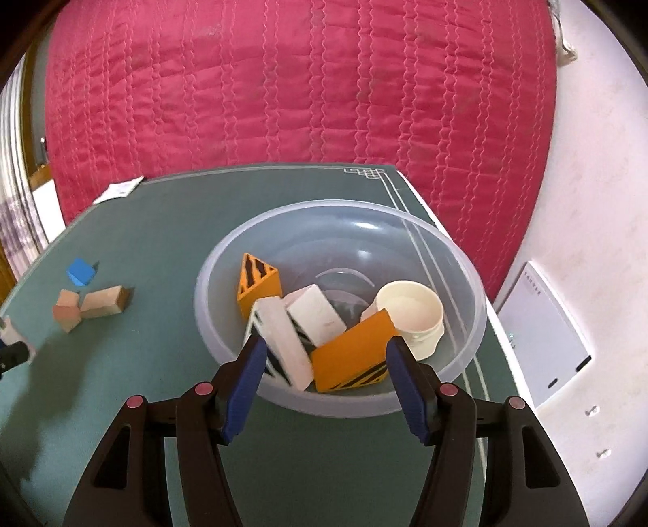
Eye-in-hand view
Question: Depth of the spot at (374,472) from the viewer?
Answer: 4.2 inches

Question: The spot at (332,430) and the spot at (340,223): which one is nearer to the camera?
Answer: the spot at (332,430)

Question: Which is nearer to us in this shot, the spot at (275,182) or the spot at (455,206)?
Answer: the spot at (275,182)

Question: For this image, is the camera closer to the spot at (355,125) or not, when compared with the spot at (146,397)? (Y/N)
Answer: N

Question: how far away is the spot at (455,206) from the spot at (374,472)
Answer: 24.9 inches

